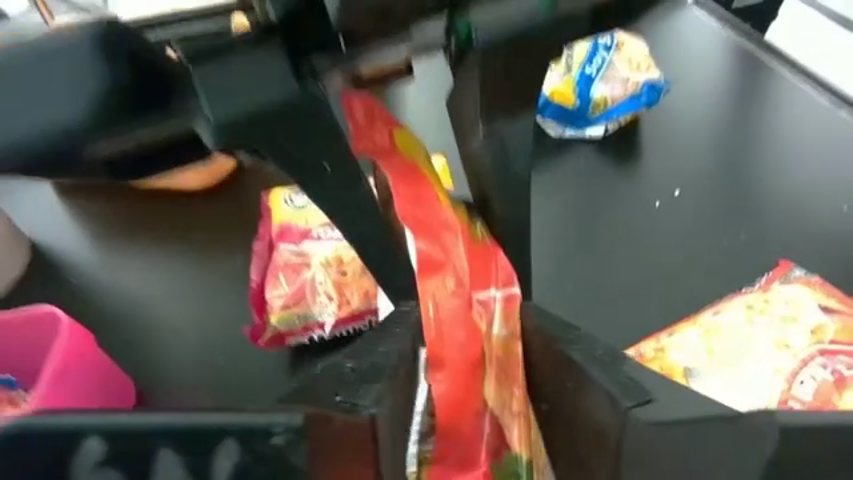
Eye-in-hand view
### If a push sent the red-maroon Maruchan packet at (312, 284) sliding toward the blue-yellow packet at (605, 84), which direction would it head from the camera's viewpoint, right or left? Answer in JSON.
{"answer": "right"}

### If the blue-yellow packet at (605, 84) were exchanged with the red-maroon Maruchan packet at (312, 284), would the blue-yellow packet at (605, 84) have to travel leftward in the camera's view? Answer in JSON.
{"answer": "yes"}

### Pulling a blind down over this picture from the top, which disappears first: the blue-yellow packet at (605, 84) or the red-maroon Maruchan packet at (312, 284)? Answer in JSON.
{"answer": "the blue-yellow packet"}

